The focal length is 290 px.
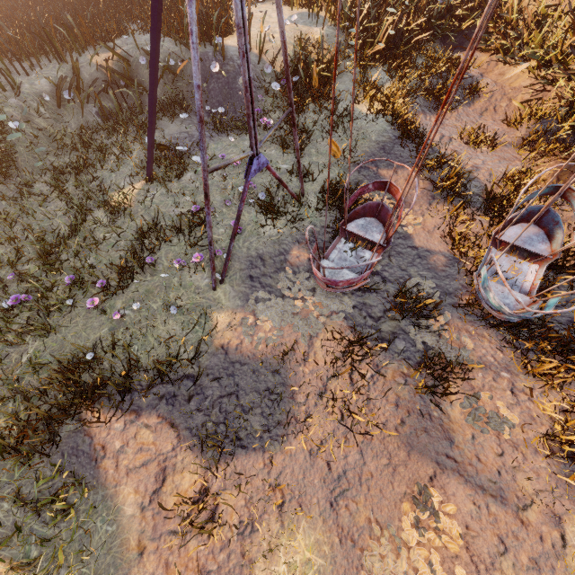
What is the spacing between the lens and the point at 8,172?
276 inches

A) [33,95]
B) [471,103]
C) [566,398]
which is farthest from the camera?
[471,103]

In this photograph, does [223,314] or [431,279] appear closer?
[223,314]

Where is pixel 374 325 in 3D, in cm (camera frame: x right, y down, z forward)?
(148, 65, 492)

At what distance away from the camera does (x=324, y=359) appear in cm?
427

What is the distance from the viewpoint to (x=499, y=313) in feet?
14.7

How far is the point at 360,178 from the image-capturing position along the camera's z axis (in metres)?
7.09

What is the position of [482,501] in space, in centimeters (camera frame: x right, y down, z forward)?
(242, 265, 356)

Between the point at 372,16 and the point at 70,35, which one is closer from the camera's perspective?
the point at 70,35

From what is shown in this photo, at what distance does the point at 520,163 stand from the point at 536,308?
5.16 metres

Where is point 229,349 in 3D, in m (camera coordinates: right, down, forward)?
(-0.92, 0.98, 4.59)

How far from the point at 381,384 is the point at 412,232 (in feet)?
11.6

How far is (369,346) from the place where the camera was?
4.76m

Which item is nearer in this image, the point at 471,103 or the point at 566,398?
the point at 566,398

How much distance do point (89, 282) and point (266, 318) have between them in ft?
10.2

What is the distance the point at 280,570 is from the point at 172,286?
4.28 m

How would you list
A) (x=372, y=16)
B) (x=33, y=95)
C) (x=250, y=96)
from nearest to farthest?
(x=250, y=96) < (x=33, y=95) < (x=372, y=16)

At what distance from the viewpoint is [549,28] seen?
8820mm

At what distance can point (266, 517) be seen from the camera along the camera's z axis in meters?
3.40

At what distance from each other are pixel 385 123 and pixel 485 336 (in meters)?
5.96

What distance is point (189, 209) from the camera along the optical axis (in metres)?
6.27

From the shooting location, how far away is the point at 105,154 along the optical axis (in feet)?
24.2

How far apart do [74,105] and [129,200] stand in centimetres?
465
